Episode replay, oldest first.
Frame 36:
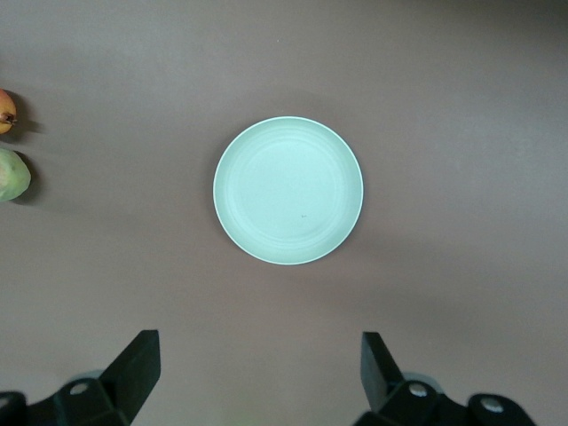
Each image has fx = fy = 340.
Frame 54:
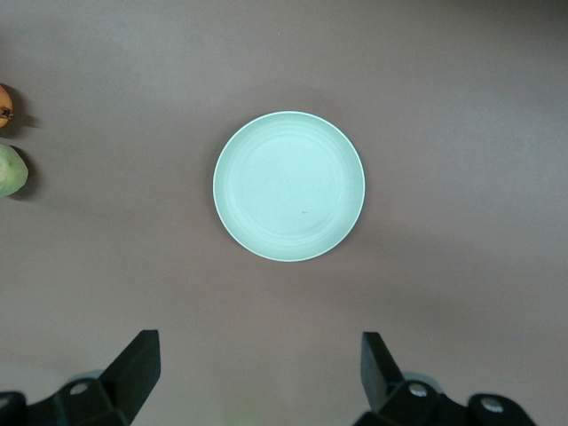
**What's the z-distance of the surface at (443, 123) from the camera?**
51.1 cm.

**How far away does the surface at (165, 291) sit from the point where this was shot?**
57.3 cm.

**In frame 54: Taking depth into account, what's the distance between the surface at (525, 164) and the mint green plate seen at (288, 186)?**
36.6 cm.

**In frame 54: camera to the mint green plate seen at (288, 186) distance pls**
52.5 cm.

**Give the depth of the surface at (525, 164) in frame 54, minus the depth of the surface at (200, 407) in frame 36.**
-9.9 cm.

